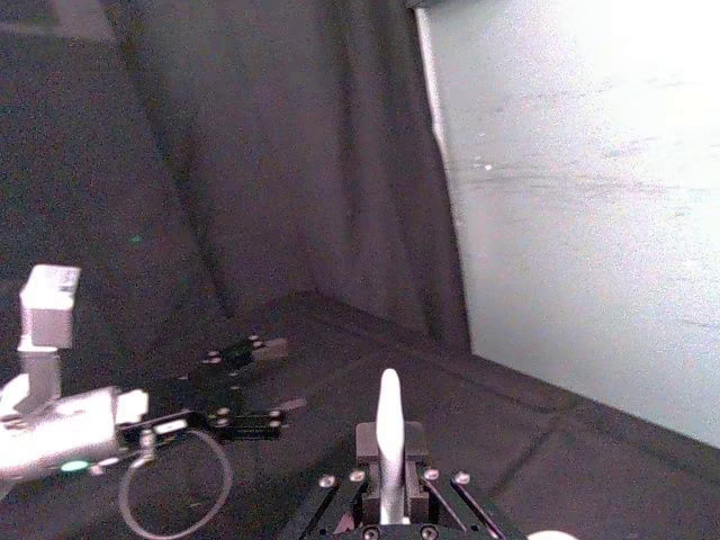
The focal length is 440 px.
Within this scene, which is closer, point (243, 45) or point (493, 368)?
point (493, 368)

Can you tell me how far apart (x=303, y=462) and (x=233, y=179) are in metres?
0.53

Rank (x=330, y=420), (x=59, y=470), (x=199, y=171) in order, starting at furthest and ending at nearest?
(x=199, y=171)
(x=330, y=420)
(x=59, y=470)

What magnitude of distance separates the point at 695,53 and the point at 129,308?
89.9 cm

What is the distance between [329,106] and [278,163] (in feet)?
0.46

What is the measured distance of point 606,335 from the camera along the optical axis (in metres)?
0.74

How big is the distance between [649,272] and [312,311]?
54.4 centimetres

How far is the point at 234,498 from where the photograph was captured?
421 mm

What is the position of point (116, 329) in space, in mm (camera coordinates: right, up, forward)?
(-424, -102, 769)

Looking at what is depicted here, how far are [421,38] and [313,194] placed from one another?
34.7 centimetres

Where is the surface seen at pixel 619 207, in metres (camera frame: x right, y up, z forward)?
(0.385, 0.094, 0.652)

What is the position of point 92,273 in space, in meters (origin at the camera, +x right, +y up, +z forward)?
(-0.442, -0.005, 0.729)

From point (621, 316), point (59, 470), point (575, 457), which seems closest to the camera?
point (59, 470)

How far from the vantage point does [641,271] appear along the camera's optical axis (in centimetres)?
65.8

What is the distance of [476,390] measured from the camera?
19.24 inches

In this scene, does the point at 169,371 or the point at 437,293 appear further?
the point at 437,293

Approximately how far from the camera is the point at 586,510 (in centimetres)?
33.7

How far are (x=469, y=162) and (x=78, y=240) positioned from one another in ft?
2.27

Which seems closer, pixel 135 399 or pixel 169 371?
pixel 135 399

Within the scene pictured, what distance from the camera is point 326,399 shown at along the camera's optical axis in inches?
21.28

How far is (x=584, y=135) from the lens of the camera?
654mm

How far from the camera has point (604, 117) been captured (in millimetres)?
623

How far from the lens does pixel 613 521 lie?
32.4 cm
